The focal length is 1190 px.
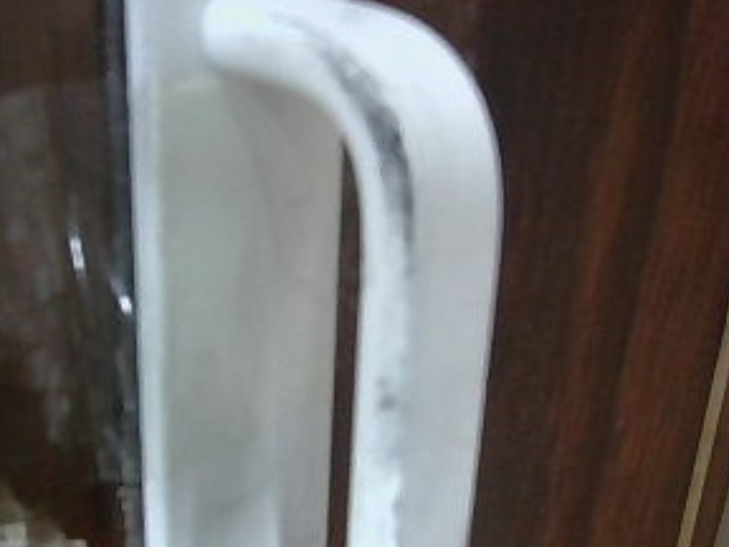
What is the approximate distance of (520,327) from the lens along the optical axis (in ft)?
0.671

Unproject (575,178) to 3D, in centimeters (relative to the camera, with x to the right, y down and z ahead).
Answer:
(3.5, -1.6, 20.1)

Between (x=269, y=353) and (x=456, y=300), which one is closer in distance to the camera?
(x=456, y=300)

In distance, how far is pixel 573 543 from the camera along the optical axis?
24.3 centimetres

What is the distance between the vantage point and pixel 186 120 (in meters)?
0.126

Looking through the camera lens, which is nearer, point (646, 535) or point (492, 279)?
point (492, 279)

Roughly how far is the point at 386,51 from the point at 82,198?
36 millimetres

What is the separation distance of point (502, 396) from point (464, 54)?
0.065m

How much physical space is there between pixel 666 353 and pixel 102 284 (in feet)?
0.472

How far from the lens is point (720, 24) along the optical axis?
214 millimetres

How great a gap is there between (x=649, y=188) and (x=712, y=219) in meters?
0.026

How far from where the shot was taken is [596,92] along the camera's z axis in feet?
0.643

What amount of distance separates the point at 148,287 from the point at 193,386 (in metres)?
0.014

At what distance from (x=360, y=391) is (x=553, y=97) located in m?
0.084

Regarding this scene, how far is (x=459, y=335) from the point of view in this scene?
0.117 m

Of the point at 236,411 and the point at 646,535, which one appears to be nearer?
the point at 236,411

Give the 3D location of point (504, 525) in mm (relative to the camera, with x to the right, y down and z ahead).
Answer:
(27, 48, 223)

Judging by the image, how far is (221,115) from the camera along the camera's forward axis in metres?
0.129

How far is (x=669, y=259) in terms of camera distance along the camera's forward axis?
0.753 feet

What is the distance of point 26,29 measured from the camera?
11.7 cm

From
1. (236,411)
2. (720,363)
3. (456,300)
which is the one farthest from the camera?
(720,363)

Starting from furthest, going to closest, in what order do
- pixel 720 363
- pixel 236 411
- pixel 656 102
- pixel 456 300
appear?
1. pixel 720 363
2. pixel 656 102
3. pixel 236 411
4. pixel 456 300

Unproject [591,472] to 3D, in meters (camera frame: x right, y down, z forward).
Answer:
(0.045, 0.040, 0.238)
